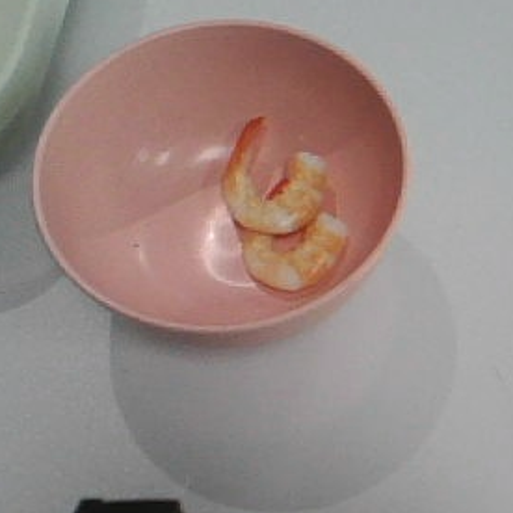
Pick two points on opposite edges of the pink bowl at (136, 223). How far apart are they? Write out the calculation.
Actual size ≈ 13.1 cm
Edges: (34, 180), (404, 180)
Apparent size = 404 - 34 = 370 px
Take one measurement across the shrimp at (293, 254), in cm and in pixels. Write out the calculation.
Actual size ≈ 4.1 cm
Edges: (246, 267), (345, 242)
Apparent size = √((345 - 246)² + (267 - 242)²) = 102 px
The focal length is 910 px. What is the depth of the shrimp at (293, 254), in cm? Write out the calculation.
Distance = focal length × actual size / apparent size = 910 × 4.1 / 102 = 36.6 cm
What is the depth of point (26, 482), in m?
0.341
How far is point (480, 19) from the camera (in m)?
0.440
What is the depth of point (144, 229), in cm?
36.8
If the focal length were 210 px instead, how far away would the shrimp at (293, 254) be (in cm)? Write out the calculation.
Distance = focal length × actual size / apparent size = 210 × 4.1 / 102 = 8.4 cm
